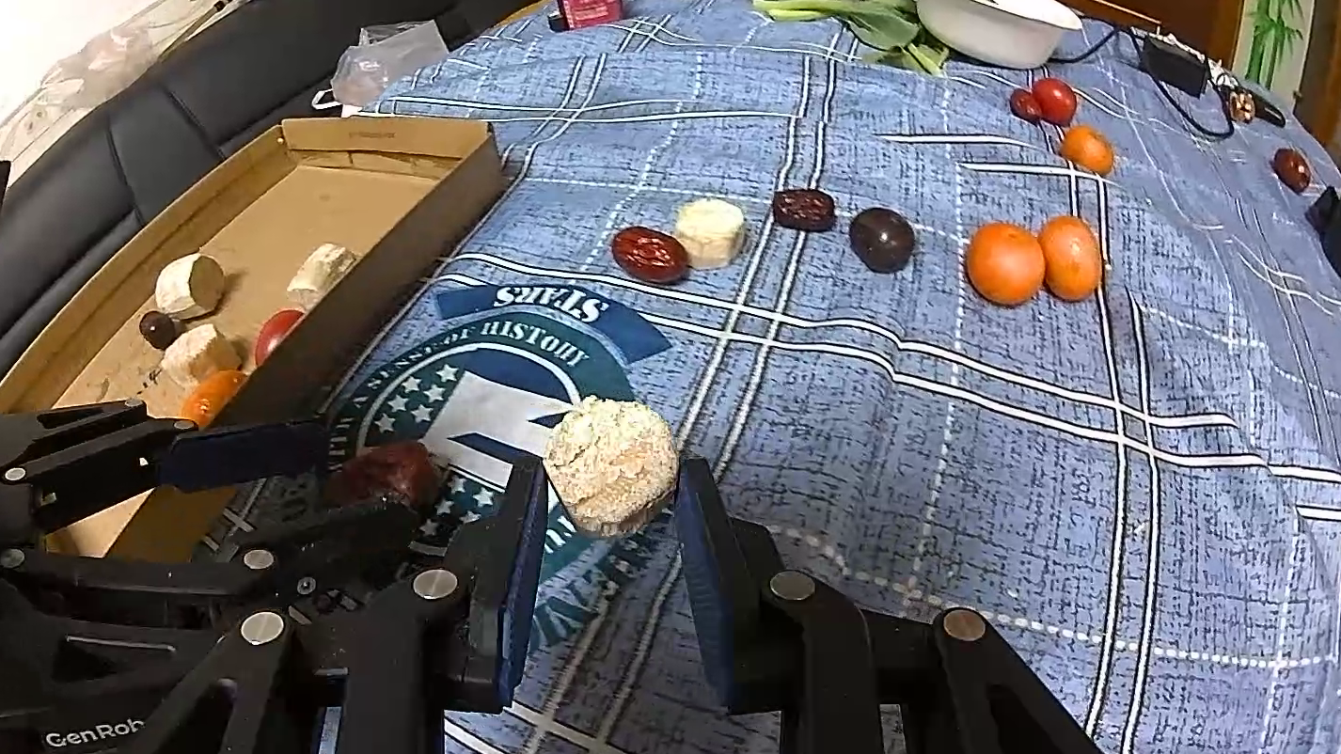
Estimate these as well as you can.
**need width of the pale crumbly chunk near (611, 465)
Answer in cm. Answer in a sentence.**
The width of the pale crumbly chunk near (611, 465) is 3 cm.

